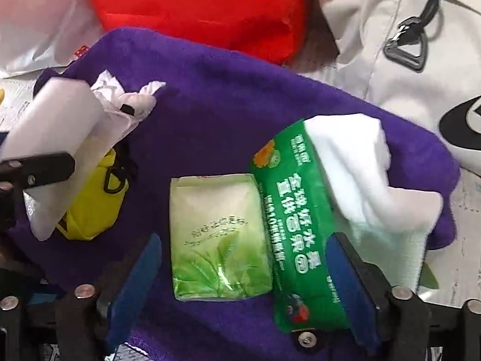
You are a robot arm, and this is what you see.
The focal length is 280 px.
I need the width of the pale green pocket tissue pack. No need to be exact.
About 55 millimetres

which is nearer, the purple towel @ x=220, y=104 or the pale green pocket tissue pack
The pale green pocket tissue pack

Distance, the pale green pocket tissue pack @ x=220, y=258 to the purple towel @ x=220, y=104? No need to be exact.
About 132 millimetres

